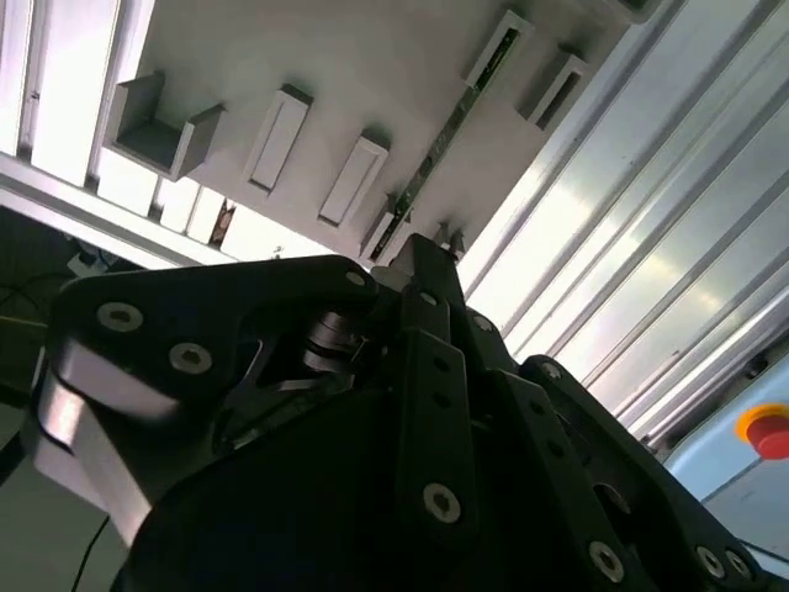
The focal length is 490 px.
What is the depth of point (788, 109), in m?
0.258
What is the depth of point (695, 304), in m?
0.321
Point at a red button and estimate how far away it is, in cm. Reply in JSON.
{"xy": [768, 432], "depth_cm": 31.1}
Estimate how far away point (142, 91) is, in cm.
23.9
